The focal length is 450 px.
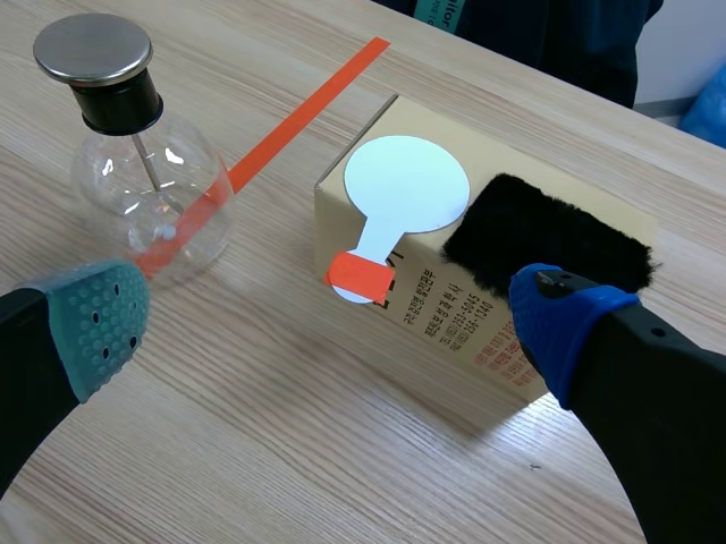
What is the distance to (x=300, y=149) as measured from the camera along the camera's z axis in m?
0.419

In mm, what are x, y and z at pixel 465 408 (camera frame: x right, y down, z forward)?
(66, 97, 308)

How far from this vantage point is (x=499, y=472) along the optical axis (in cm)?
28.9

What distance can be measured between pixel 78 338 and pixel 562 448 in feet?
1.000

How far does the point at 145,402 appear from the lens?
0.289m

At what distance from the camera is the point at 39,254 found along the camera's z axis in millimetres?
337

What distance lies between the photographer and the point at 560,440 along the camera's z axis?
303 mm

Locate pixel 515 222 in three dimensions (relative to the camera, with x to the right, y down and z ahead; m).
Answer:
(0.075, -0.024, 0.228)

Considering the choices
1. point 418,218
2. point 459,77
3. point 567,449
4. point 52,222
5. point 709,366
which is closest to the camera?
point 709,366

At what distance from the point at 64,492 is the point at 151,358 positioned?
0.089 m

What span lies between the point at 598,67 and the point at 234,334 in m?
0.535

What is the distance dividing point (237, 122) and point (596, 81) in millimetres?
441

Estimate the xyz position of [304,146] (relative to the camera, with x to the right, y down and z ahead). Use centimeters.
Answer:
(-6.2, -11.6, 42.1)

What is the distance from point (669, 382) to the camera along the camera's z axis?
0.066 m

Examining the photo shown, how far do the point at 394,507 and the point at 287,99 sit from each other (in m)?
0.382

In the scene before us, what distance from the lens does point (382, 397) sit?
307 millimetres

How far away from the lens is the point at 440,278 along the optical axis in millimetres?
244

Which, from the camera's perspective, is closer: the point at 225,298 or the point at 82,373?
the point at 82,373

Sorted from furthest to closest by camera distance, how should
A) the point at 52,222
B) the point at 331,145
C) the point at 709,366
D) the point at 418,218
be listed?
the point at 331,145
the point at 52,222
the point at 418,218
the point at 709,366

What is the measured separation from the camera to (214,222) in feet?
0.980

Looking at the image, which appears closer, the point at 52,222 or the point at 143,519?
the point at 143,519

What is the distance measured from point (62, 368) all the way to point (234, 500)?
21.9 cm
